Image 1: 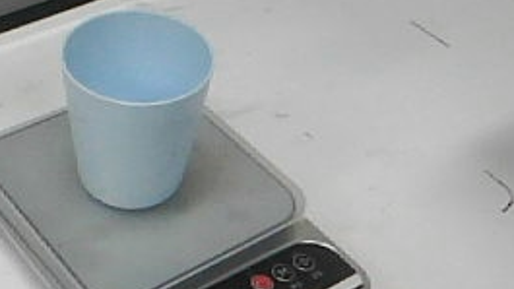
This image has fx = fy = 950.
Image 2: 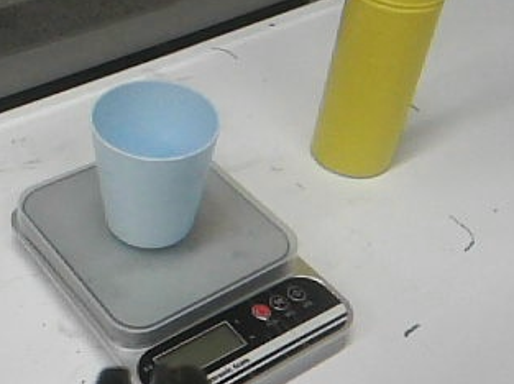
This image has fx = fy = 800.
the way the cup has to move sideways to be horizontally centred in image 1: right.
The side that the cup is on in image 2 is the left.
